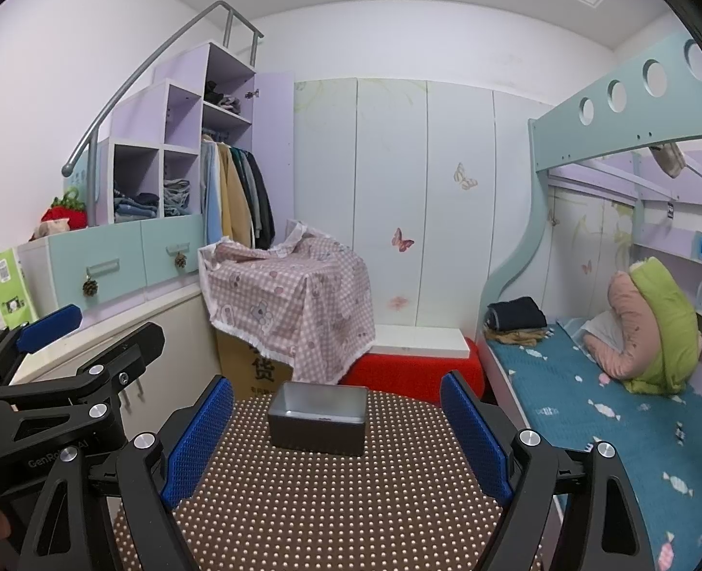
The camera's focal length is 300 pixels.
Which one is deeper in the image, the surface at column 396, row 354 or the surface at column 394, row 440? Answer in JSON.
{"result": "surface at column 396, row 354"}
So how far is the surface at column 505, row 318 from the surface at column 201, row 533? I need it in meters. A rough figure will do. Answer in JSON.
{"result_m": 1.5}
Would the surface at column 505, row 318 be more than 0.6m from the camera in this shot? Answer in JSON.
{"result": true}
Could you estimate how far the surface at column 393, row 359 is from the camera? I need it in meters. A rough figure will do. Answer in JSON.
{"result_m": 1.5}
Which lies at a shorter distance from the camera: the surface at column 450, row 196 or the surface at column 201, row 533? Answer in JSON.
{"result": "surface at column 201, row 533"}
